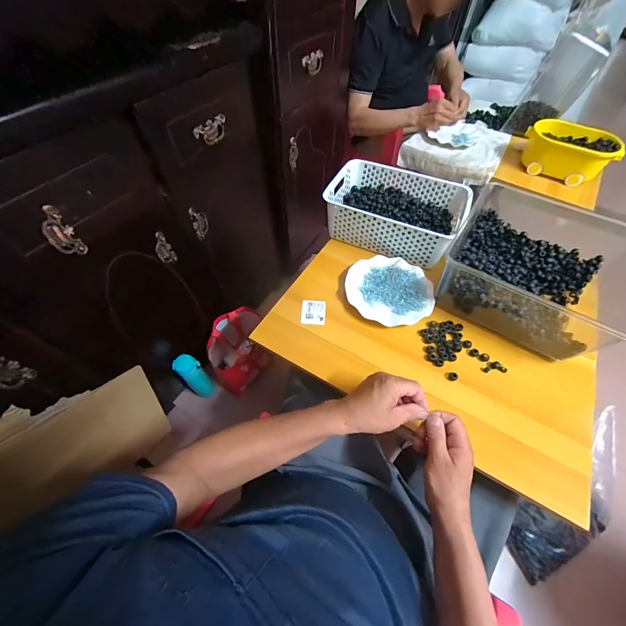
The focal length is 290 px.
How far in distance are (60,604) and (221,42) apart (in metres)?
0.78

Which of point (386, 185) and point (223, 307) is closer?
point (386, 185)

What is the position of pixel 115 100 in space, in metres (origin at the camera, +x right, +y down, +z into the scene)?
(-0.308, -0.331, 0.445)

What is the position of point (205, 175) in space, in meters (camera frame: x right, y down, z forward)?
(-0.258, -0.330, 0.685)

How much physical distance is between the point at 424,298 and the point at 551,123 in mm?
791

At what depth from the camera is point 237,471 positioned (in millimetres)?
383

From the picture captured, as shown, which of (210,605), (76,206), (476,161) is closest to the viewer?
(210,605)

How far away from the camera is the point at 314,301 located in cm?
61.5

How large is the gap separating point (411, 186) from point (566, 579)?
1312 millimetres

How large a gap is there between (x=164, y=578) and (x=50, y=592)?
64mm

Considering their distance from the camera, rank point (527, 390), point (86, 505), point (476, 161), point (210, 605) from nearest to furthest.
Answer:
1. point (210, 605)
2. point (86, 505)
3. point (527, 390)
4. point (476, 161)

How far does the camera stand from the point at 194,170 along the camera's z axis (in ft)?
2.12

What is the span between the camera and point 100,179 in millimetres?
485

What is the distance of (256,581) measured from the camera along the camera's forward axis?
0.23 m

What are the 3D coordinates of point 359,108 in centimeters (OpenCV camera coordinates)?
(17.5, -77.7, 108.2)

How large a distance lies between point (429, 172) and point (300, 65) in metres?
0.53

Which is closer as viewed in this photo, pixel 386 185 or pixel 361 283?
pixel 361 283

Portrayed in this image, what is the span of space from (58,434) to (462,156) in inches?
51.50

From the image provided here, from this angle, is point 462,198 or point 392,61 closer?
point 462,198

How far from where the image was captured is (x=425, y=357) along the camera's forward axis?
0.54 meters

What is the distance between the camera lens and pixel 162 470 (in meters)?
0.34

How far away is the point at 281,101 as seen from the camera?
0.70m

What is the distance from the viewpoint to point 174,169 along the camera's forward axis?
1.969ft
